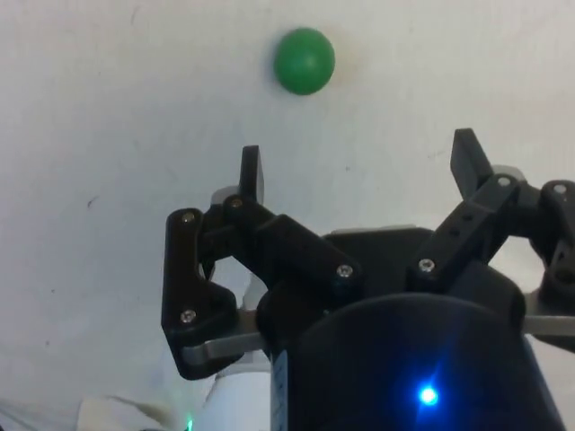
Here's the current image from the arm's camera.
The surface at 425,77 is 0.0 inches above the table.
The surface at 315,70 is 1.6 inches above the table.
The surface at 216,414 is 2.3 inches above the table.
